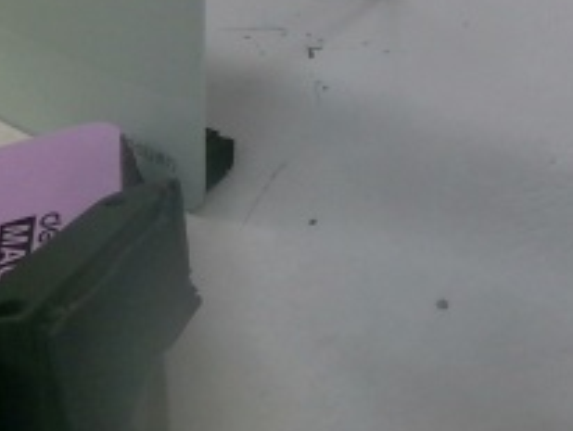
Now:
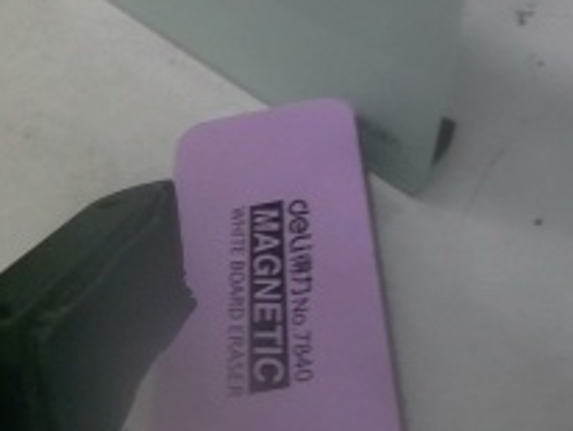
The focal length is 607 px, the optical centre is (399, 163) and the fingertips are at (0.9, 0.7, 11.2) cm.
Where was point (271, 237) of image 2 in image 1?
[17, 250]
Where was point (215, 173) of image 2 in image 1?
out of view
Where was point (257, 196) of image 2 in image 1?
[9, 214]
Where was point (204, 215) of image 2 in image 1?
out of view
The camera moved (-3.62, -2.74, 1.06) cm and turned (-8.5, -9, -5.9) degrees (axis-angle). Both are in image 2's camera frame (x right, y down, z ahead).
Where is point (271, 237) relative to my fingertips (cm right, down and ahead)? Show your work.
Match in image 1: (17, 250)
Lens distortion: small
Corrected for the turn = (17, 250) rotated by (8.5, 9, 5.9) degrees = (139, 124)
Shift in x = 139 − 271 = -132 px
Pixels from centre = 139 − 399 = -260 px
Depth = (focal length × move right − pixels from centre × move ahead) ÷ shift = (607 × (-3.62) − (-260) × 1.06) ÷ (-132) = (-2197.34 − (-275.6)) ÷ (-132) = -1921.74 ÷ (-132) = 14.6 cm
Right of the camera = (x − centre x) × depth ÷ focal length = (271 − 399) × 14.6 ÷ 607 = -3.1 cm
Down from the camera = (y − centre y) × depth ÷ focal length = (237 − 163) × 14.6 ÷ 607 = 1.8 cm
From the fingertips = (right, down, depth) − fingertips = (-3.1, 1.8, 14.6) − (0.9, 0.7, 11.2) = (-4.0, 1.1, 3.4) cm
Is that point where the fingertips would close? no
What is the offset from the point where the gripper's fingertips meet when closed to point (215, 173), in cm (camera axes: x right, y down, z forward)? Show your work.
Match in image 1: out of view, so can't triangulate
Estimated depth ≈ 15.7 cm
Right of the camera = (x − centre x) × depth ÷ focal length = (215 − 399) × 15.7 ÷ 607 = -4.8 cm
Down from the camera = (y − centre y) × depth ÷ focal length = (173 − 163) × 15.7 ÷ 607 = 0.3 cm
From the fingertips = (right, down, depth) − fingertips = (-4.8, 0.3, 15.7) − (0.9, 0.7, 11.2) = (-5.7, -0.4, 4.5) cm
Is that point where the fingertips would close? no
